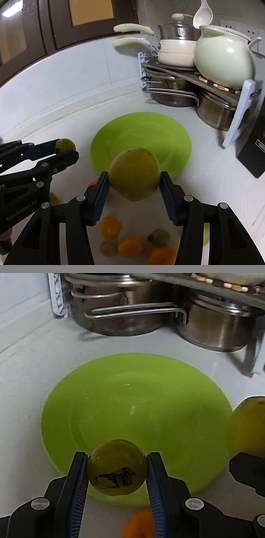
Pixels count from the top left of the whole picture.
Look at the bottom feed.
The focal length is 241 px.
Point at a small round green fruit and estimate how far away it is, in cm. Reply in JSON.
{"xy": [117, 467], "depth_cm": 10.6}
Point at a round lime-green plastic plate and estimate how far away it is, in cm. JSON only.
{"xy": [139, 401], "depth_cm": 29.8}
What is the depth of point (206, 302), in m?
0.336
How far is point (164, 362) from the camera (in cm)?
33.2
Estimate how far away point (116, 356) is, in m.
0.342
